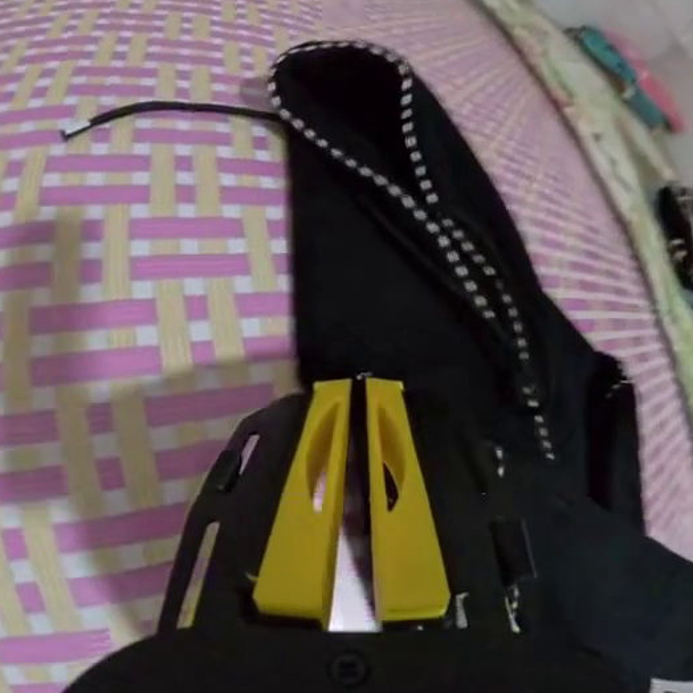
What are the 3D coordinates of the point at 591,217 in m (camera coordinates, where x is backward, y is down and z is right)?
(-0.449, -0.191, 0.345)

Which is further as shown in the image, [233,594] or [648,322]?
[648,322]

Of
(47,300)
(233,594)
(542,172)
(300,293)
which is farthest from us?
(542,172)

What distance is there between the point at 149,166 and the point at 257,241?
0.247ft

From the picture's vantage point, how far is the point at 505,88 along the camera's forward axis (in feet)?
1.570

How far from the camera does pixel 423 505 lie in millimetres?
76

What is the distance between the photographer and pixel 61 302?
13.5 centimetres

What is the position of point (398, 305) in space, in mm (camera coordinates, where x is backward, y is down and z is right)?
(-201, -22, 28)

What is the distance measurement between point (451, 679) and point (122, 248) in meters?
0.192

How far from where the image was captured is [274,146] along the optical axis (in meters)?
0.216

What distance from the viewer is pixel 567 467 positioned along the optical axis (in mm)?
220

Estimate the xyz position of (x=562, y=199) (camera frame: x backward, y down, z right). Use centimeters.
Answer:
(-41.3, -19.5, 27.3)

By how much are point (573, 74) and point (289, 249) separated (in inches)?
37.83

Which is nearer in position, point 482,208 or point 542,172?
point 482,208

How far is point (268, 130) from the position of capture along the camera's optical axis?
0.219 meters

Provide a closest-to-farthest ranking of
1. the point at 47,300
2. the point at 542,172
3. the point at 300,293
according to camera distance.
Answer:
the point at 47,300, the point at 300,293, the point at 542,172

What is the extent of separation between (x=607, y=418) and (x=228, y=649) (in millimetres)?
307

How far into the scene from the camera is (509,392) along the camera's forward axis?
0.207 metres

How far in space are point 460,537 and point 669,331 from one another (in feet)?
2.045

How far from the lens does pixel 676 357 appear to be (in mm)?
446

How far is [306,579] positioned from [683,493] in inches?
23.26

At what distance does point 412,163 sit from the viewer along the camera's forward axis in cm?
21.5

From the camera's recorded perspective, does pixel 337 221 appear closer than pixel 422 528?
No
